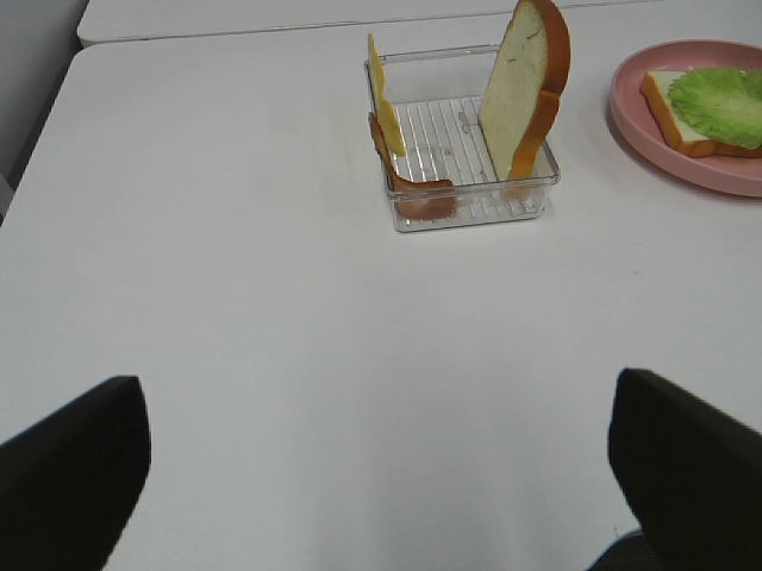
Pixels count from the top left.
How far is the bread slice @ 530,71 displaced vertically from the end effector's aim, in the end effector frame? Report lengths in inches. Tell me briefly.
1.8 inches up relative to the gripper axis.

Relative to my fingertips, how far to the side is the bread slice @ 530,71? Report lengths in inches. Tell me briefly.
Estimate: 4.7 inches right.

